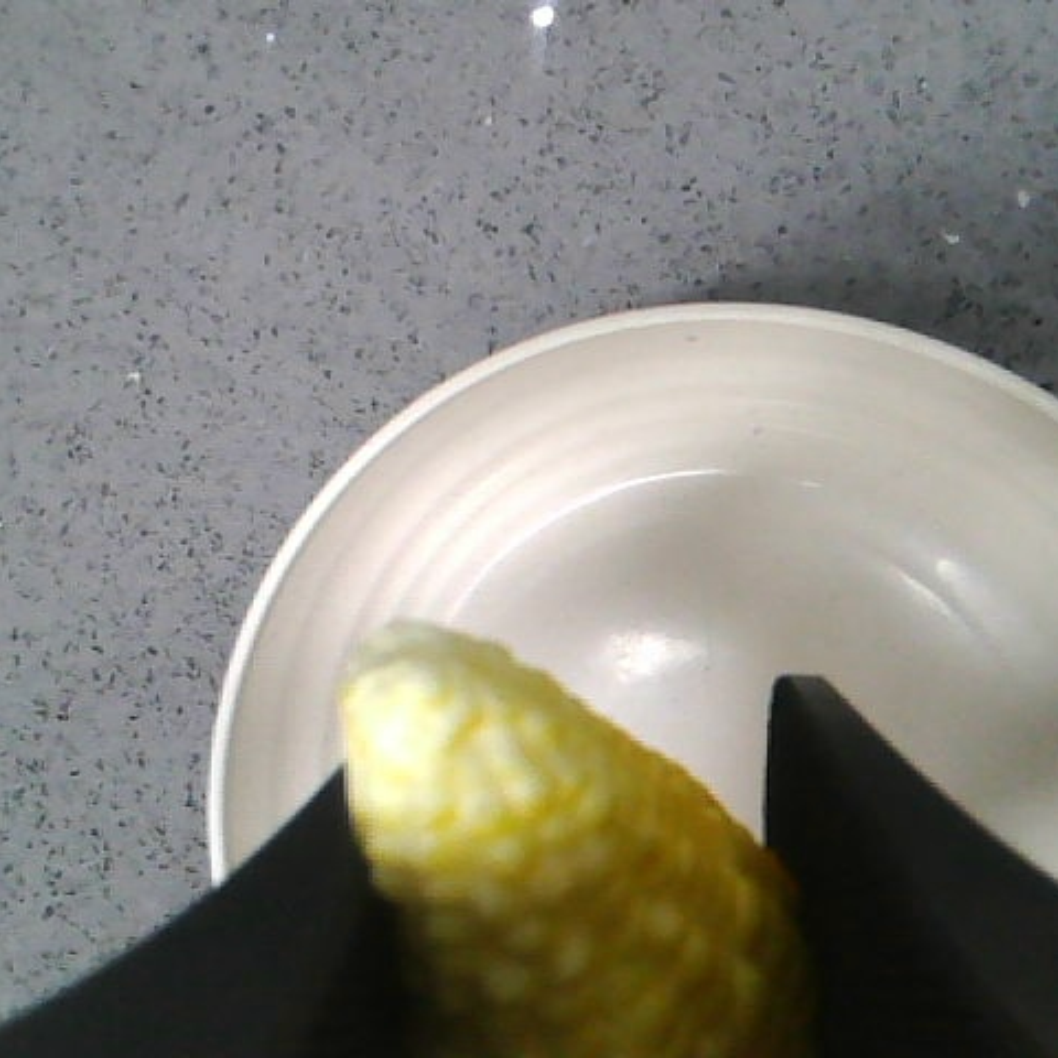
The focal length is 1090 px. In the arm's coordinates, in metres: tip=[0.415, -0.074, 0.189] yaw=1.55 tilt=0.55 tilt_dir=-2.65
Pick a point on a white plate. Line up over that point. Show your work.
White plate: pixel (691, 501)
Going straight down, the gripper lands at: (613, 756)
Error right in the picture ≈ -0.012 m (measured parallel to the ground, though from here the point appears right of the landing spot)
Error up in the picture ≈ 0.036 m
Picture right, in the arm's axes = (cos(yaw), sin(yaw)) = (cos(1.55), sin(1.55)) = (0.021, 1.000)
Picture up, in the arm's axes = (-sin(yaw), cos(yaw)) = (-1.000, 0.021)
Move = error right × picture right + error up × picture up = -0.012 × (0.021, 1.000) + 0.036 × (-1.000, 0.021) = (-0.036, -0.011) m
New position = tip + move = (0.415, -0.074) + (-0.036, -0.011) = (0.379, -0.085) m
Length of the move = √((-0.036)² + (-0.011)²) = 0.038 m
Lined up already (within 0.02 m)? 0.038 ≥ 0.02, so no
